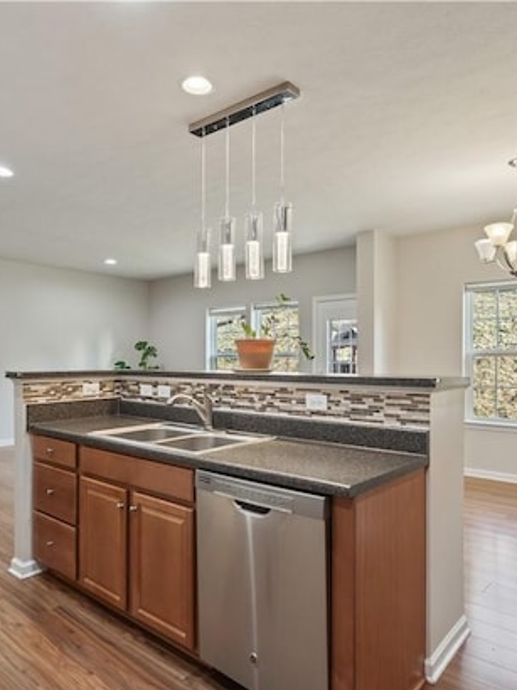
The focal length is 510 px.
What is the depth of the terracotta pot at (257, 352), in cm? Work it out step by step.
Edge pixels: (235, 349), (274, 349)
Physical size ≈ 20.0 cm
Apparent size = 274 − 235 = 39 px
Depth = focal length × physical size / apparent size = 510 × 20.0 / 39 = 261.5 cm
